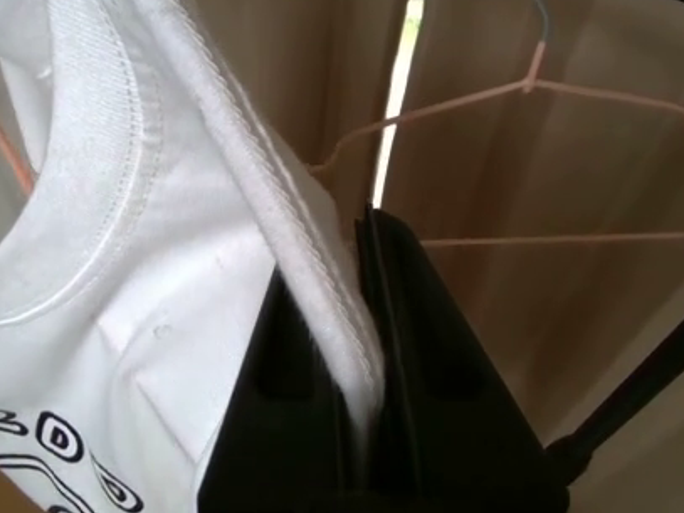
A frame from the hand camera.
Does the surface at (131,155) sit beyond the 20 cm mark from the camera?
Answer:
no
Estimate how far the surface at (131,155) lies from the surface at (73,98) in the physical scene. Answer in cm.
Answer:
2.2 cm
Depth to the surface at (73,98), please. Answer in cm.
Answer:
13.9 cm
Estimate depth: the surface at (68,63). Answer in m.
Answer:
0.135 m
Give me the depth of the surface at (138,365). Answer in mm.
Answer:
171 mm
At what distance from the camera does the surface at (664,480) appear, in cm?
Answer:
82.2 cm
